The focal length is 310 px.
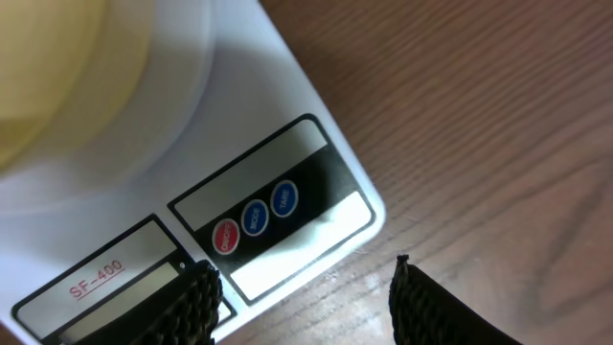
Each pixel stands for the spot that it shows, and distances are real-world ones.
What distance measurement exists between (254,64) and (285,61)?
0.012 meters

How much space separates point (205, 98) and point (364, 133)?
72mm

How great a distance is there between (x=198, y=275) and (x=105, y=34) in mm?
78

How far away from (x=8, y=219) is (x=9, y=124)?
0.136ft

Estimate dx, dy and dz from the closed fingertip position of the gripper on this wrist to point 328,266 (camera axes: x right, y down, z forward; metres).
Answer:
(0.009, 0.007, 0.041)

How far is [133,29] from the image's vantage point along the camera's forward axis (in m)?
0.095

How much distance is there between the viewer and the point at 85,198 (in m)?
0.107

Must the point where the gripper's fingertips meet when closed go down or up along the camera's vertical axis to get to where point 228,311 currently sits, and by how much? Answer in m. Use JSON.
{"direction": "down", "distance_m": 0.025}

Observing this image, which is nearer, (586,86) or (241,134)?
(241,134)

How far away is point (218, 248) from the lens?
0.127 meters

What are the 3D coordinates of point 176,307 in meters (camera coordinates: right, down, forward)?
(-0.030, 0.030, 0.069)

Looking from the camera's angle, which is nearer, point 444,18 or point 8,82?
point 8,82

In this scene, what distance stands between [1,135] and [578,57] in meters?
0.240

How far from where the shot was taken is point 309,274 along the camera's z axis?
13.5 centimetres

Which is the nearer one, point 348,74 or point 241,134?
point 241,134

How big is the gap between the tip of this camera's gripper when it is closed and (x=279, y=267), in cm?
3.9

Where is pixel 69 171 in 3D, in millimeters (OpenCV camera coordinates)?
(-78, -1, 100)

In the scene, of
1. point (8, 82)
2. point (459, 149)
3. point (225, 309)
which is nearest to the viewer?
point (8, 82)

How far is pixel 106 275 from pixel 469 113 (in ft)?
0.575

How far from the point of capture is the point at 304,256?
132 mm

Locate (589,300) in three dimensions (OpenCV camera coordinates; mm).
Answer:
(149, 68, 163)

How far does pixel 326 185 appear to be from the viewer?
12.8cm

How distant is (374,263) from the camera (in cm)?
15.2

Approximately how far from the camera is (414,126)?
0.489 ft

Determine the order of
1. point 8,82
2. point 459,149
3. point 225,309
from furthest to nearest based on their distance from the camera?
1. point 459,149
2. point 225,309
3. point 8,82

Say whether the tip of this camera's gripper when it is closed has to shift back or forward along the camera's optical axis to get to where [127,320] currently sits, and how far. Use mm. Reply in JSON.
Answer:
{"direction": "back", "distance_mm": 32}

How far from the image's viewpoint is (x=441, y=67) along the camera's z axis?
0.486 feet
